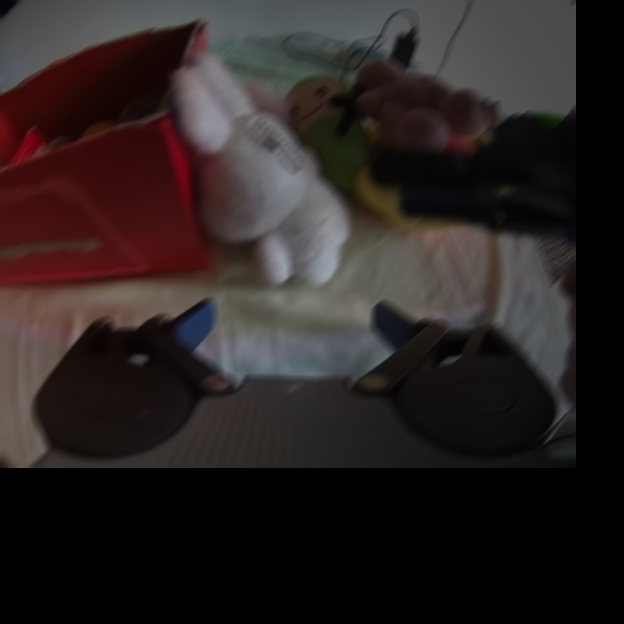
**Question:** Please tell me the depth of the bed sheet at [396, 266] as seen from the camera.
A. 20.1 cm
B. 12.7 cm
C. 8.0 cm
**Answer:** A.

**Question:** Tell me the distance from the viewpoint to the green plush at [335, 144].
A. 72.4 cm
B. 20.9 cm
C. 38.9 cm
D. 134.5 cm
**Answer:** B.

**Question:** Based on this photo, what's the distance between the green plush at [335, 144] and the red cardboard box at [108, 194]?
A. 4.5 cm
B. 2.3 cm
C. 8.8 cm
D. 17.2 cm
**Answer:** D.

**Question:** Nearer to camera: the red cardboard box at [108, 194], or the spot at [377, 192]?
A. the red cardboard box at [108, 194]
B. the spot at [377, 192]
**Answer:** A.

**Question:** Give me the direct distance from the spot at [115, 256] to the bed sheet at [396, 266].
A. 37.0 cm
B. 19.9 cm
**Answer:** B.

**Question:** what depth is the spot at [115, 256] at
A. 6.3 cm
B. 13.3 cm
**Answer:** B.

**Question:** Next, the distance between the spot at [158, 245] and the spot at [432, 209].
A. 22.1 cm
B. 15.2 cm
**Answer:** B.

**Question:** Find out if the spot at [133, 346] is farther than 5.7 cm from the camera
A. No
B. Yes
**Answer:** B.

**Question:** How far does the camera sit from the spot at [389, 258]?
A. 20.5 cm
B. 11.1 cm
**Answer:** A.

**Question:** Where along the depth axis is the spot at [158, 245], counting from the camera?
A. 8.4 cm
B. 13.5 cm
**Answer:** B.

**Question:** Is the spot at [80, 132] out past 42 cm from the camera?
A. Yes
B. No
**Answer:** B.

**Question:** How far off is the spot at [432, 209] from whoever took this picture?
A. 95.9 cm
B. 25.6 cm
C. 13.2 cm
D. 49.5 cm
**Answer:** C.

